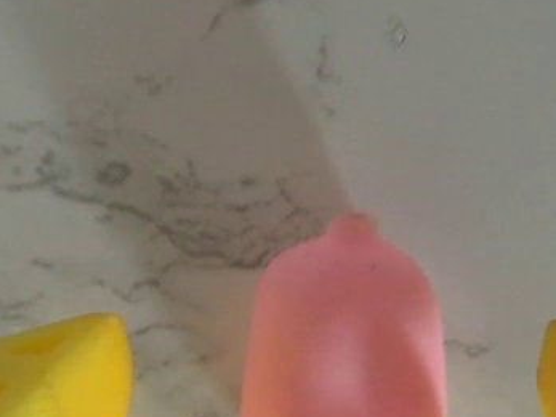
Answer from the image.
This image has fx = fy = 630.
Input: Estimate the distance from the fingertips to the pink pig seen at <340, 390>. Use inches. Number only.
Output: 0.5
